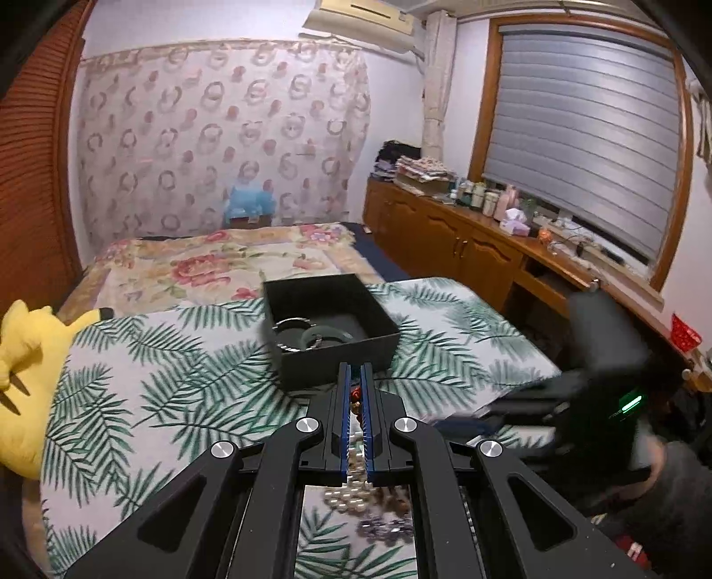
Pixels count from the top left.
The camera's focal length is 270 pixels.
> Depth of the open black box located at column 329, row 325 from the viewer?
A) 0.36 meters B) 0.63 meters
A)
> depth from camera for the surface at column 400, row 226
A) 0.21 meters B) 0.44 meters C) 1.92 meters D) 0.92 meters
C)
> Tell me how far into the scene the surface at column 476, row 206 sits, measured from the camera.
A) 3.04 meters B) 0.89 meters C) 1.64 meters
C)
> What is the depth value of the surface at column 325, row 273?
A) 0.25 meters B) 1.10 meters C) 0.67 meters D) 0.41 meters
B)
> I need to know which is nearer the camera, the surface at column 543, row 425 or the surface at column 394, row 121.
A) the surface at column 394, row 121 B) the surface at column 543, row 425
B)
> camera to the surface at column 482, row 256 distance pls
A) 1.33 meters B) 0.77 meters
A)
